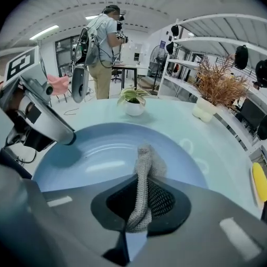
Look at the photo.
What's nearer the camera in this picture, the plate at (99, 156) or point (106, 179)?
Point (106, 179)
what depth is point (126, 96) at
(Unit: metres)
0.16 metres
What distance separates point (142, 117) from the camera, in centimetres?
22 centimetres
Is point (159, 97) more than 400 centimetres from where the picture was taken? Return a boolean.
False
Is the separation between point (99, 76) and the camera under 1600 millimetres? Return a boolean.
True
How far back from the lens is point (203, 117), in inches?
9 inches
